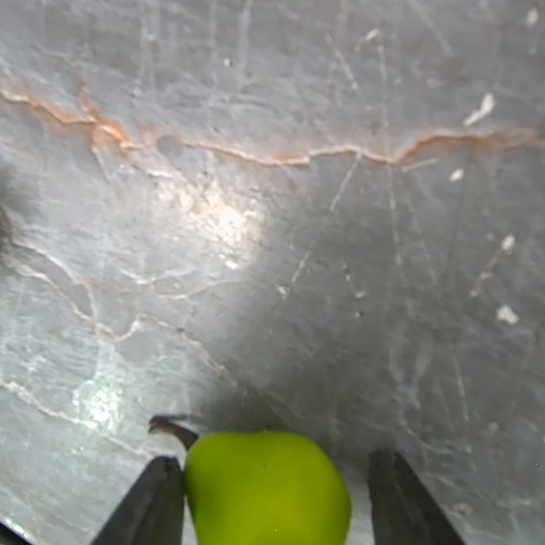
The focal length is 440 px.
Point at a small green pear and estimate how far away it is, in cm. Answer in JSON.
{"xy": [265, 523], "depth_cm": 8.0}
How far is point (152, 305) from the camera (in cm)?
9.8
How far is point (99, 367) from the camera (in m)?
0.11
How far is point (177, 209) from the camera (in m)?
0.09
